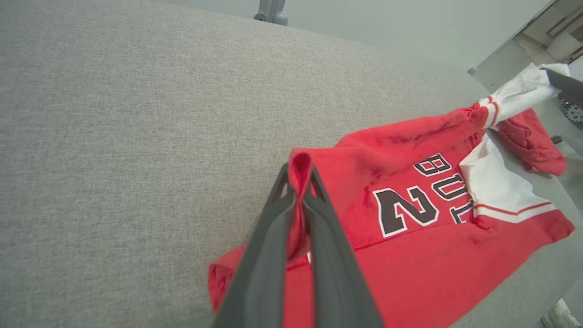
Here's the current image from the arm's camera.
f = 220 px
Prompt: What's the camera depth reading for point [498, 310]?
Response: About 8.3 inches.

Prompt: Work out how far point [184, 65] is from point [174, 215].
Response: About 5.8 inches.

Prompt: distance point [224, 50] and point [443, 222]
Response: About 11.7 inches.

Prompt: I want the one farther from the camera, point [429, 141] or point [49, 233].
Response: Point [429, 141].

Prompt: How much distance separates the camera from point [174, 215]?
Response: About 5.8 inches.

